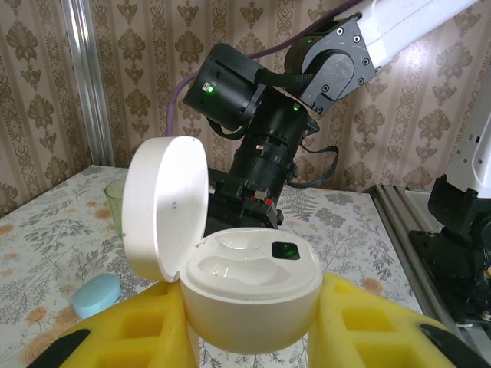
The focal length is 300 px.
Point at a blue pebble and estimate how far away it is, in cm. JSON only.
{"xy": [97, 294], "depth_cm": 36.0}
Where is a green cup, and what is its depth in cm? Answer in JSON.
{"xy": [115, 191], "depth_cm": 48.5}
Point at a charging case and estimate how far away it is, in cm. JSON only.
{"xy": [251, 299], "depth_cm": 6.6}
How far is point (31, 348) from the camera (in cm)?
32.2
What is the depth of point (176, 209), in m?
0.09
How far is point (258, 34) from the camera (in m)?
0.65
